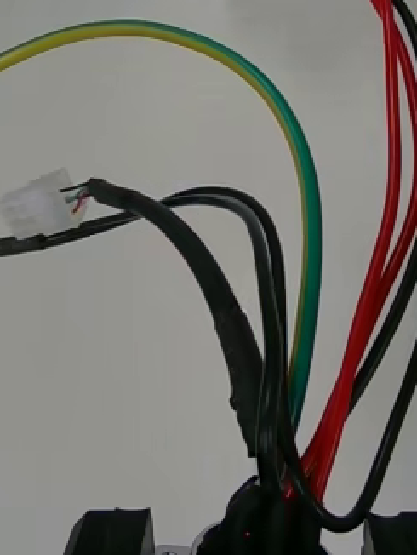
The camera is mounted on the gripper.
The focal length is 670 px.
> Which is closer to the camera if you compare the spot at pixel (5, 154) and the spot at pixel (293, 469)? Return JSON.
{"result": "spot at pixel (293, 469)"}
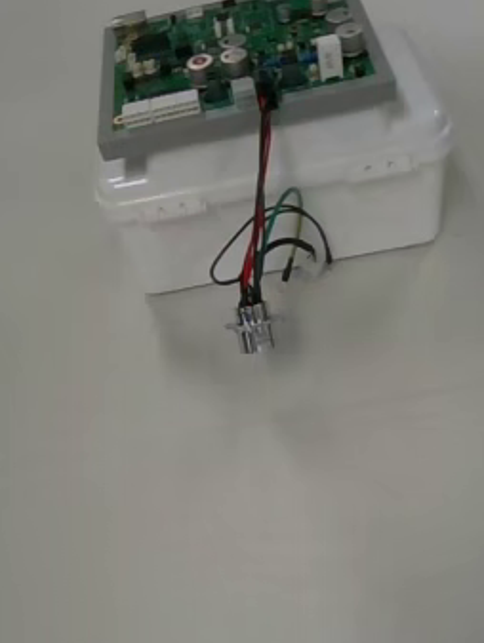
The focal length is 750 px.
> Which is closer to the camera if you compare the spot at pixel (475, 27) and the spot at pixel (140, 531)? Return JSON.
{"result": "spot at pixel (140, 531)"}
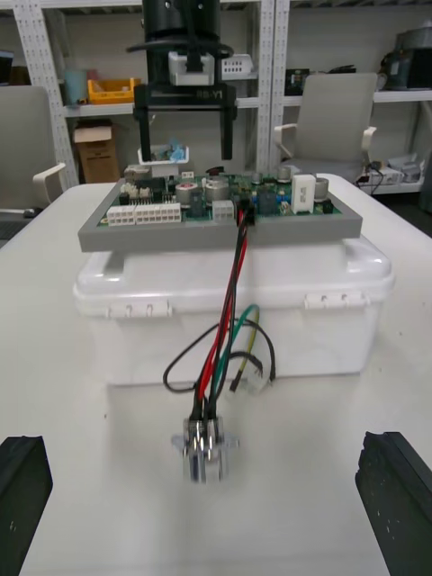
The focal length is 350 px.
> Which is closer to the camera if you compare the spot at pixel (219, 517) and the spot at pixel (184, 38)? Return JSON.
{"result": "spot at pixel (219, 517)"}
